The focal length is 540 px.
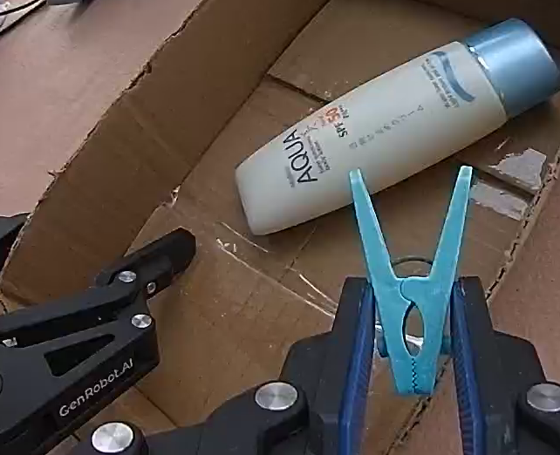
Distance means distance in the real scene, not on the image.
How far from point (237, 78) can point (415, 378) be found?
196 mm

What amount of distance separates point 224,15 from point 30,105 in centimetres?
19.6

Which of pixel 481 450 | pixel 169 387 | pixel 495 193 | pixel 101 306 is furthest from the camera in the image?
pixel 169 387

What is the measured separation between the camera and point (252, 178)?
228 mm

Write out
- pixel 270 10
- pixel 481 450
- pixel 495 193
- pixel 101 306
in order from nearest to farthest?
pixel 481 450 → pixel 101 306 → pixel 495 193 → pixel 270 10

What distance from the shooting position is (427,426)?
189mm

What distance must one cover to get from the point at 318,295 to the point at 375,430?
0.197 feet

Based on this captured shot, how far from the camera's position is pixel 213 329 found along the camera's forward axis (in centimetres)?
23.1

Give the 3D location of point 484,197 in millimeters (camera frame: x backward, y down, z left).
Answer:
(-209, -12, -83)

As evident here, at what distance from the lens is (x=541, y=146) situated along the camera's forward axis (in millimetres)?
205

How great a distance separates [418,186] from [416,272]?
0.124 feet

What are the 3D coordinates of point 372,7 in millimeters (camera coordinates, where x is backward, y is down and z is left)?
(-271, -119, -47)

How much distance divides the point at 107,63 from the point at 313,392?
312 mm

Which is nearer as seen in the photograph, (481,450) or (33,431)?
(481,450)

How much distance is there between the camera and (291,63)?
271 millimetres

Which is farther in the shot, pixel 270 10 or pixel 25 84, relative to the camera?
pixel 25 84

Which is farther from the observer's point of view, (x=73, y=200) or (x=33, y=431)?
(x=73, y=200)

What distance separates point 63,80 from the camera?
35.3 centimetres

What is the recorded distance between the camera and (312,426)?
7.9 centimetres

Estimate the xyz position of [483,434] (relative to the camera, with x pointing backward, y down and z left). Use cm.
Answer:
(-7.2, 3.2, -2.8)

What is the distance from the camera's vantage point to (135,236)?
26.2 cm

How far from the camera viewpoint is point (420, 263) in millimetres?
210

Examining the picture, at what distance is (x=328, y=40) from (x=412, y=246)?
0.404 feet
